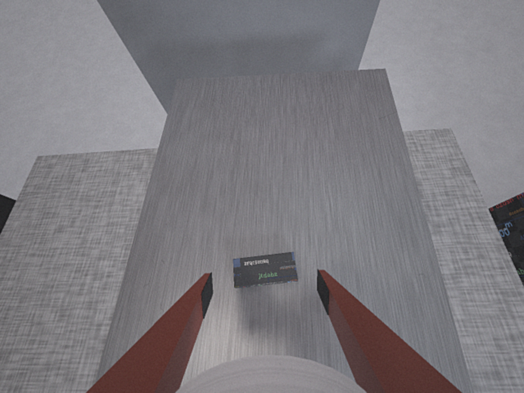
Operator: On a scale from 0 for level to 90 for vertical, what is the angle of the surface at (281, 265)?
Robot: 0 deg
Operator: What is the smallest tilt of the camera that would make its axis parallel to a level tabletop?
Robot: 65 deg
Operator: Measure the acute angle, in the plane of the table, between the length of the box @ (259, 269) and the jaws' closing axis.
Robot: 4 deg
